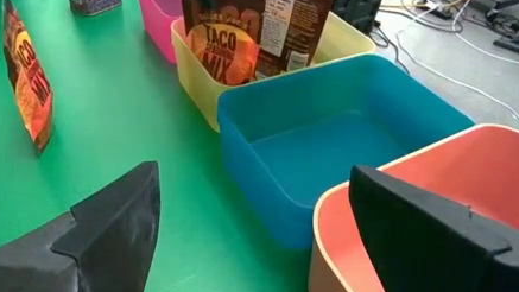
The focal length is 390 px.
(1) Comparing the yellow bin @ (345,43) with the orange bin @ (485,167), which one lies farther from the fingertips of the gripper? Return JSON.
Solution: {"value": "yellow bin"}
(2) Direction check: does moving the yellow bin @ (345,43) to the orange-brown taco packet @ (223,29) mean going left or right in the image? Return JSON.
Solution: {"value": "left"}
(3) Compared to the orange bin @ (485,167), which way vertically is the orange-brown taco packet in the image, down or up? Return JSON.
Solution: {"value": "up"}
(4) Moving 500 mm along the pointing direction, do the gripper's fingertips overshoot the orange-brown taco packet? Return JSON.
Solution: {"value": true}
